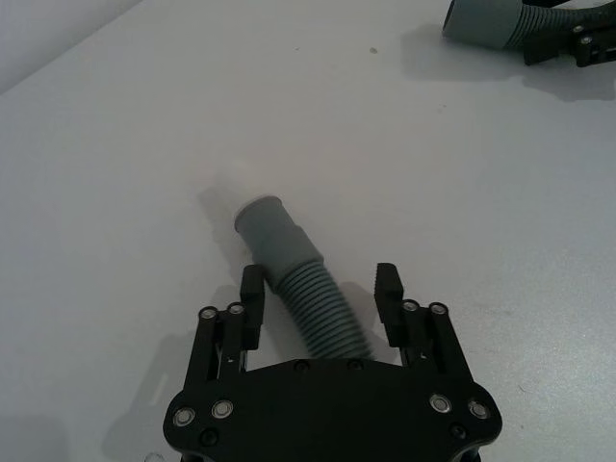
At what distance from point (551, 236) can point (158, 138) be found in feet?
0.771

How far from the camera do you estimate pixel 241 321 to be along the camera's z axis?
0.476 ft

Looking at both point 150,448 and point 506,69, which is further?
point 506,69

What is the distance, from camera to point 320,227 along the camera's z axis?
196 millimetres

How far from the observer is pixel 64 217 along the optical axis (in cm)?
21.2

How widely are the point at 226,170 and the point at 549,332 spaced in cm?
18.6

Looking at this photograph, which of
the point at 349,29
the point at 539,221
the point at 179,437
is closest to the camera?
the point at 179,437

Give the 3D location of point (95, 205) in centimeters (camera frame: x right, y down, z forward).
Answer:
(-12.1, -1.6, 21.6)

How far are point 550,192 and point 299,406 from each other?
0.637 ft

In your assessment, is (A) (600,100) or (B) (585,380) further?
(A) (600,100)

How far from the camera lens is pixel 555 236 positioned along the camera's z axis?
0.650 ft

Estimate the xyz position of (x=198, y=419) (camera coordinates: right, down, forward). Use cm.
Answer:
(-2.7, 4.7, 9.5)

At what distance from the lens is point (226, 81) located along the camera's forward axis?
0.254 metres

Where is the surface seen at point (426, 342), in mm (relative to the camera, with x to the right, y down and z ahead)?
(43, 39, 136)

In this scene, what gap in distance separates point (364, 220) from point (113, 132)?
170 millimetres

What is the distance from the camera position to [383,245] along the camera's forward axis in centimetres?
19.2

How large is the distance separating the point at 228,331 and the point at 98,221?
11.9cm

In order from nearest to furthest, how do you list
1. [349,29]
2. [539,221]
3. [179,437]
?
[179,437] < [539,221] < [349,29]

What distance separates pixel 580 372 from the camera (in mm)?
166

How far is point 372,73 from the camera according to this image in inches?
9.93

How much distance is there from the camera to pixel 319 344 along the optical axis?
157 mm

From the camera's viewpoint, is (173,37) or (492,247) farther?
(173,37)

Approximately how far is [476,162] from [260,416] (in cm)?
18.9
